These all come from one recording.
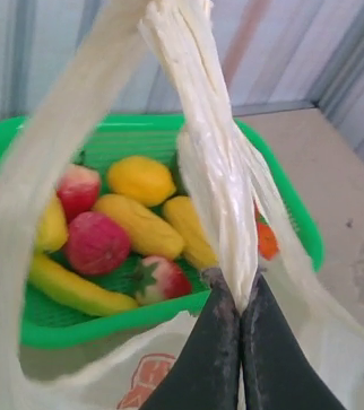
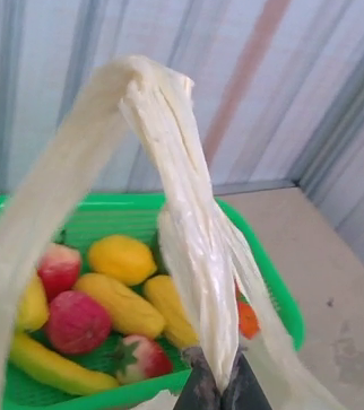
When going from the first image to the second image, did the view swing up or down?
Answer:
Up.
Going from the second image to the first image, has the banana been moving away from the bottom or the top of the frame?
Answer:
The bottom.
